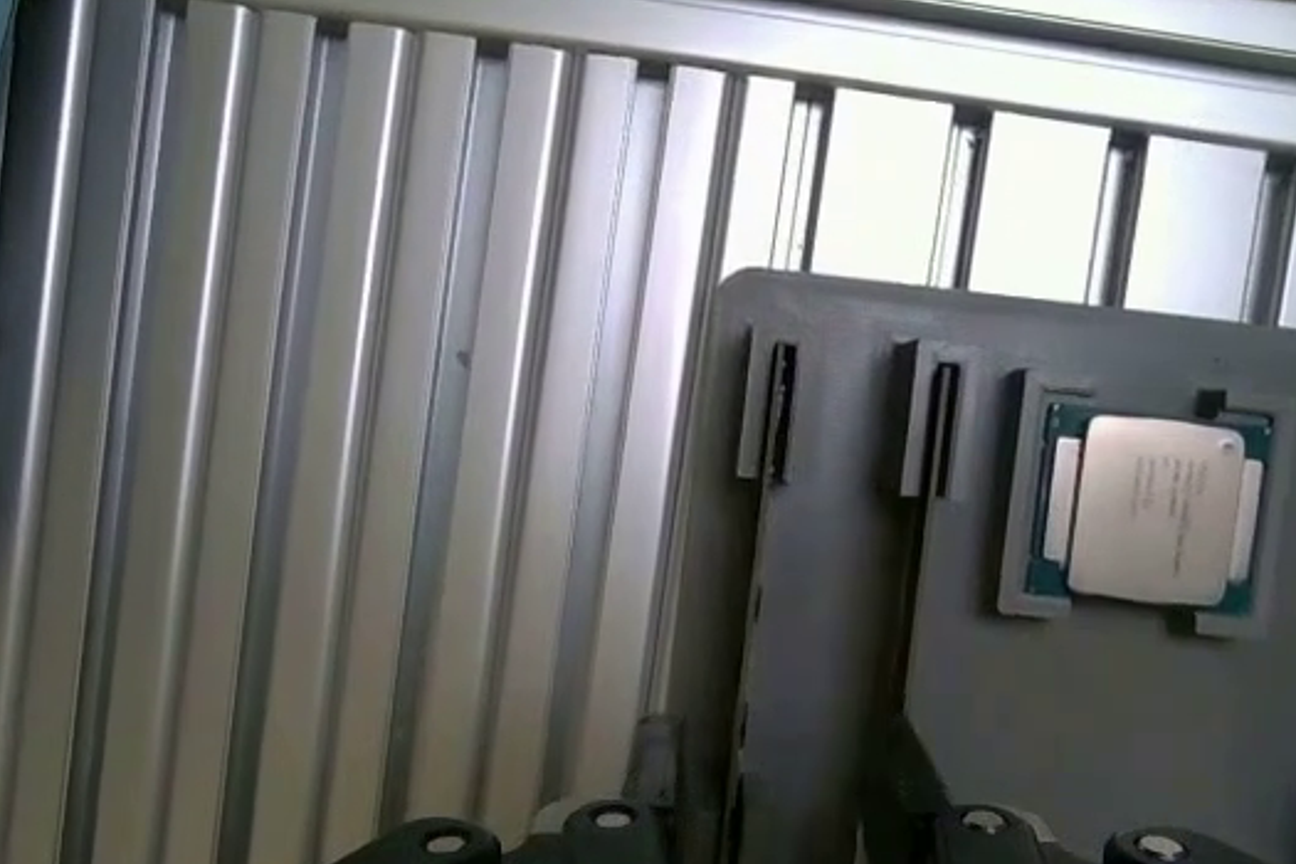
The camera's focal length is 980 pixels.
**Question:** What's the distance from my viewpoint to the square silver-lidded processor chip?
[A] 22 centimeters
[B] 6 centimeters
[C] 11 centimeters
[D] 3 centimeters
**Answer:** A

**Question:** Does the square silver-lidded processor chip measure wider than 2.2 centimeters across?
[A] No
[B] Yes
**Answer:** B

